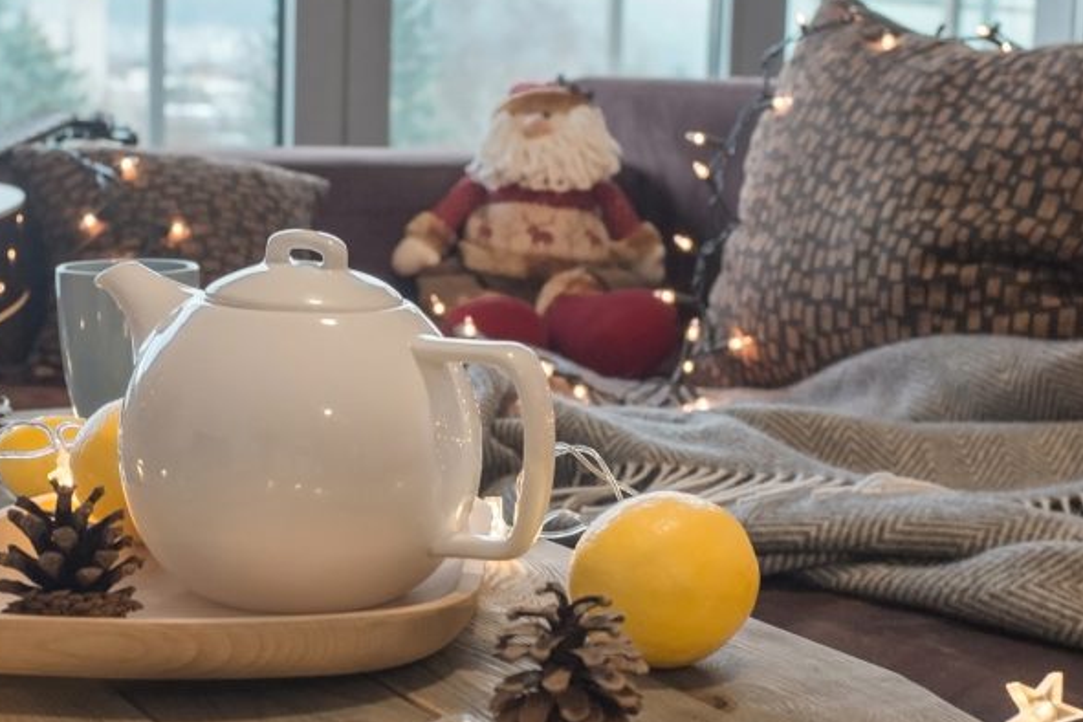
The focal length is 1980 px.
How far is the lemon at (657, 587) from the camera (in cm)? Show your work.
Edge pixels: (604, 512), (736, 636)
Actual span ≈ 7.4 cm
Span in the image = √((736 − 604)² + (636 − 512)²) = 181 px
Distance = focal length × actual span ÷ span in the image = 1980 × 7.4 ÷ 181 = 81.0 cm
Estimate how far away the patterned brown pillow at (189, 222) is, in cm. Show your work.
Edge pixels: (8, 167), (325, 200)
Actual span ≈ 35.4 cm
Span in the image = √((325 − 8)² + (200 − 167)²) = 319 px
Distance = focal length × actual span ÷ span in the image = 1980 × 35.4 ÷ 319 = 219.7 cm
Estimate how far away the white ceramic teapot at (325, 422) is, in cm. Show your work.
Edge pixels: (119, 430), (556, 430)
Actual span ≈ 17.0 cm
Span in the image = 556 − 119 = 437 px
Distance = focal length × actual span ÷ span in the image = 1980 × 17.0 ÷ 437 = 77.0 cm
